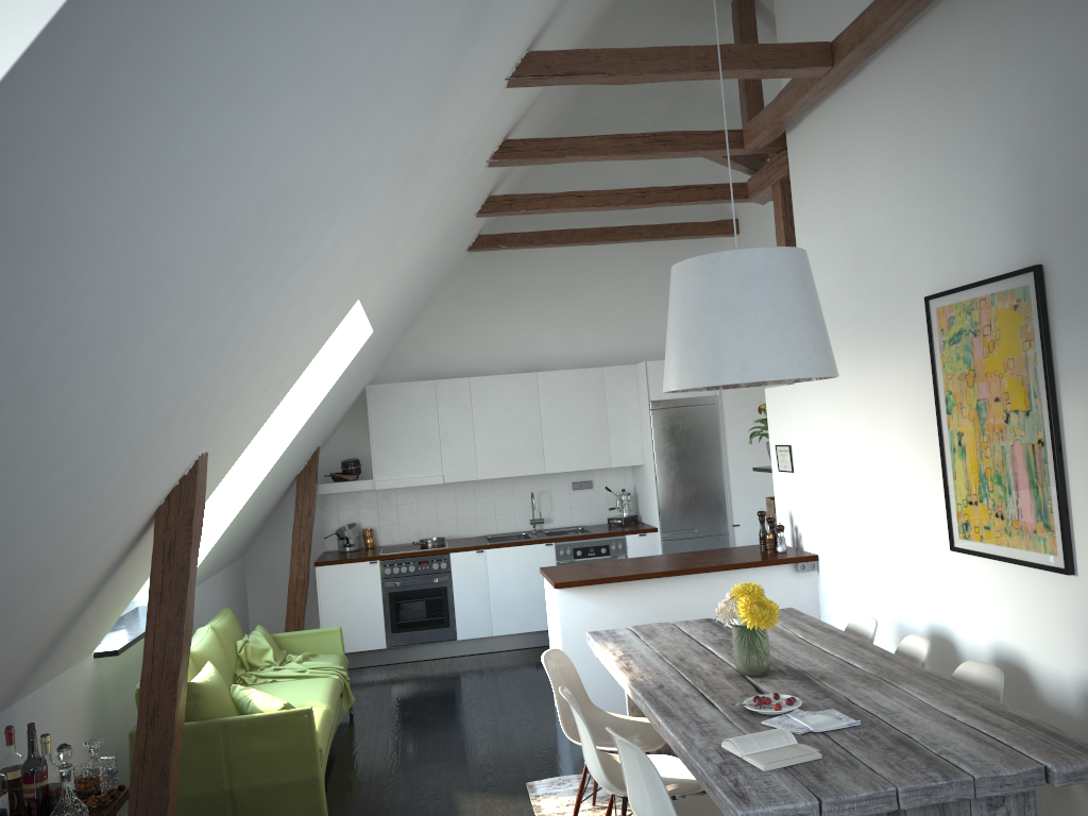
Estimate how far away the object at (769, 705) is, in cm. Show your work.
Endpoints: (745, 707), (801, 700)
True size ≈ 20.1 cm
Apparent size = √((801 - 745)² + (707 - 700)²) = 56 px
Focal length ≈ 940 px
Depth = focal length × true size / apparent size = 940 × 20.1 / 56 = 337.4 cm
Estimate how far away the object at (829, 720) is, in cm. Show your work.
Endpoints: (789, 715), (860, 723)
True size ≈ 24.0 cm
Apparent size = √((860 - 789)² + (723 - 715)²) = 71 px
Depth = focal length × true size / apparent size = 940 × 24.0 / 71 = 317.7 cm
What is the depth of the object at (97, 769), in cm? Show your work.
Endpoints: (94, 738), (97, 806)
True size ≈ 23.5 cm
Apparent size = √((97 - 94)² + (806 - 738)²) = 68 px
Depth = focal length × true size / apparent size = 940 × 23.5 / 68 = 324.9 cm
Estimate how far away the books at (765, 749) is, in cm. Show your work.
Endpoints: (721, 744), (821, 757)
True size ≈ 31.2 cm
Apparent size = √((821 - 721)² + (757 - 744)²) = 101 px
Depth = focal length × true size / apparent size = 940 × 31.2 / 101 = 290.4 cm
